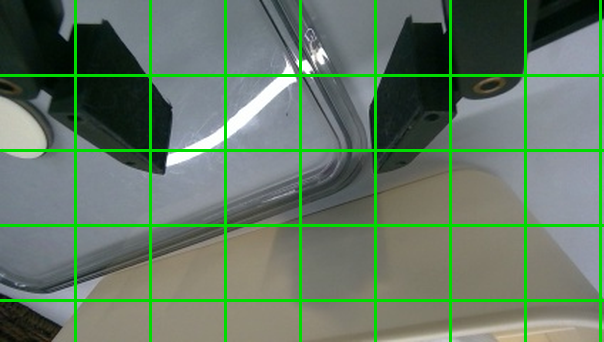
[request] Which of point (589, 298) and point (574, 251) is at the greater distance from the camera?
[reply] Point (574, 251)
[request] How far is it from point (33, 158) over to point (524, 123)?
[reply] 24.2 centimeters
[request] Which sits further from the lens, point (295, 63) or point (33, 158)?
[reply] Point (33, 158)
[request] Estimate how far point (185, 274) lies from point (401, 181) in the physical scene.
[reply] 12.9 centimeters
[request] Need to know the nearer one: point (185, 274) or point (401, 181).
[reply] Point (401, 181)
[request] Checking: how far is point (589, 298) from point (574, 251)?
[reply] 11.1 centimeters
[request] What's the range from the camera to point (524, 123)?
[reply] 12.8 centimeters
